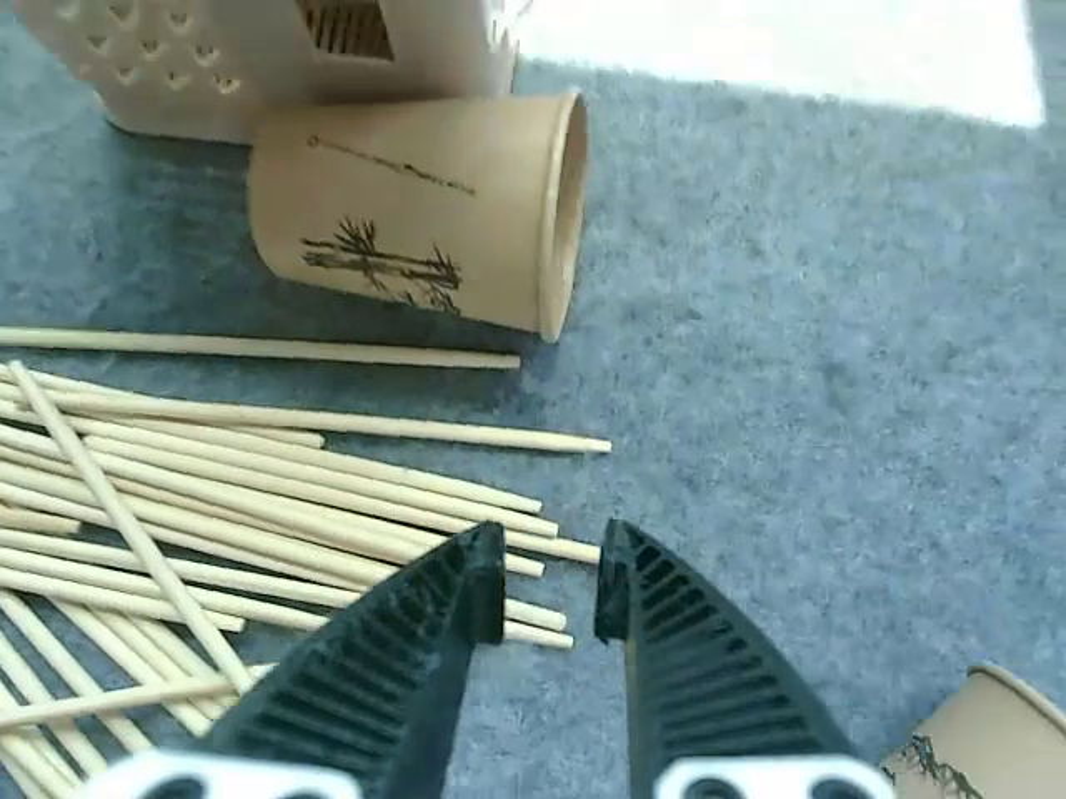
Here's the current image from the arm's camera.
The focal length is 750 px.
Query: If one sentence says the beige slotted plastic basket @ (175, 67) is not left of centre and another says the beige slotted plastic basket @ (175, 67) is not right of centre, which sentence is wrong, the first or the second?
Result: the first
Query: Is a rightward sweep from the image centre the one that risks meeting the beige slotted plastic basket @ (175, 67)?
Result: no
